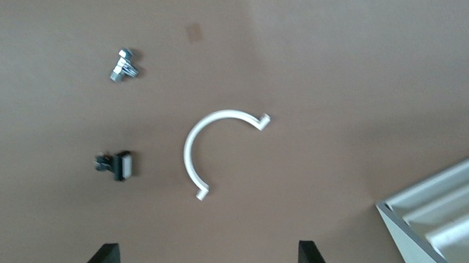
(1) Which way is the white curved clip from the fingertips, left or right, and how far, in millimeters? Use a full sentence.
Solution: Measured sideways from the fingers, the position of the white curved clip is 7 millimetres to the right.
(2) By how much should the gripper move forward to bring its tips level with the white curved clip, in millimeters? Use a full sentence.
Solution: Depth-wise, along the approach, the white curved clip lies in front of the fingers by 377 millimetres.
